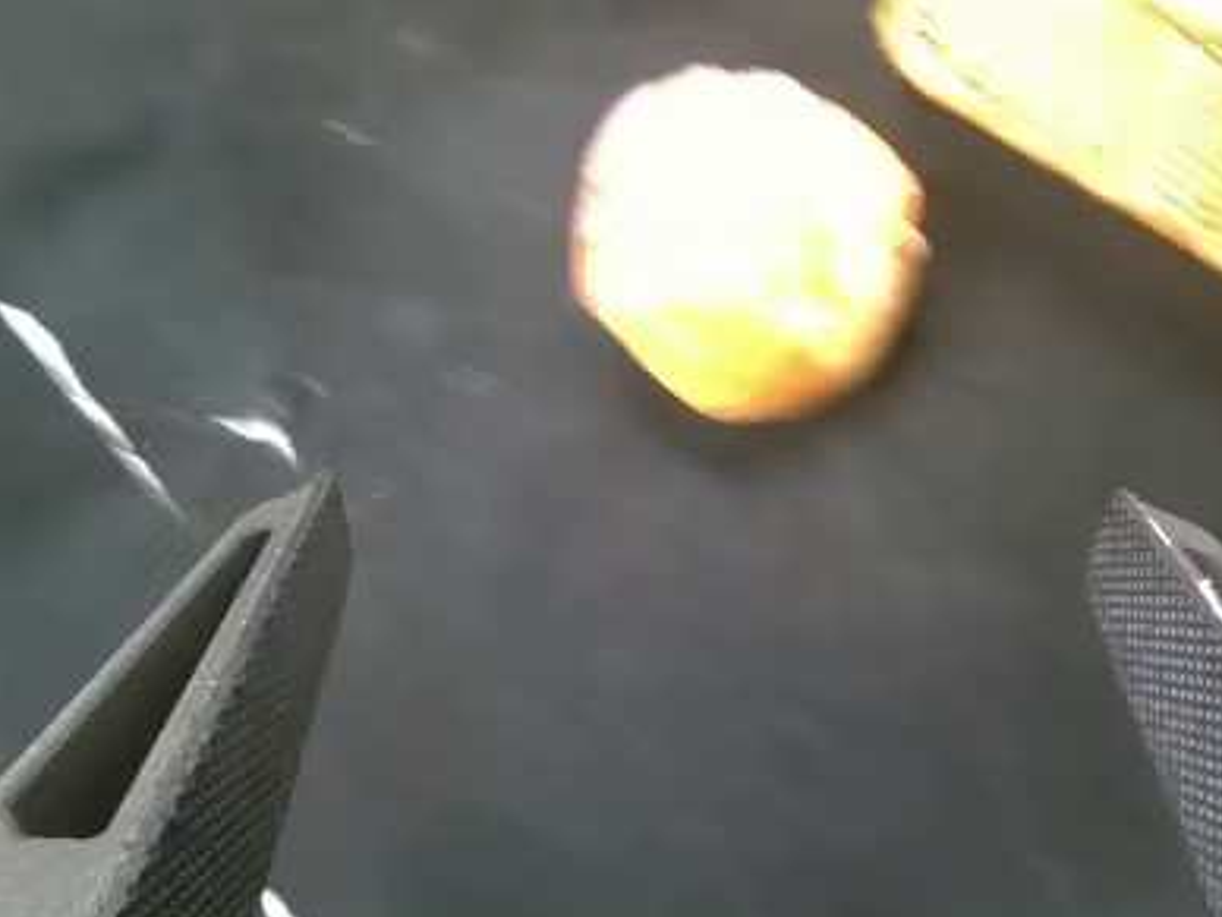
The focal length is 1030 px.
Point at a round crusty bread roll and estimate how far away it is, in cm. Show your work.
Position in the image: (751, 247)
Endpoints: (662, 379), (820, 102)
Apparent size = √((820 - 662)² + (379 - 102)²) = 319 px
True size ≈ 7.0 cm
Distance = focal length × true size / apparent size = 1030 × 7.0 / 319 = 22.6 cm
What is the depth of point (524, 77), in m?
0.307
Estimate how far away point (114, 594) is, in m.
0.294
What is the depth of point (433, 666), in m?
0.263
